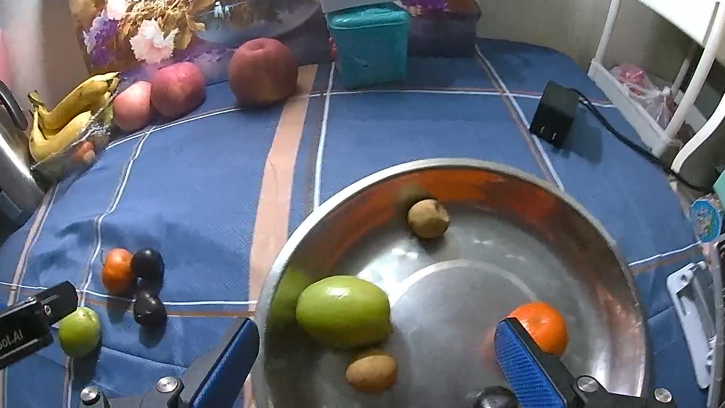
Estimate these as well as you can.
When the large green fruit located at (344, 310) is moved to the wide metal bowl located at (518, 242), is the motion up or down in the image? Up
Can you tell me if the large green fruit located at (344, 310) is too wide for a gripper that opens to 10 centimeters? No
Pretend the robot grabs the large green fruit located at (344, 310) and brings it to the wide metal bowl located at (518, 242). Does the gripper carry it left or right in the frame? Right
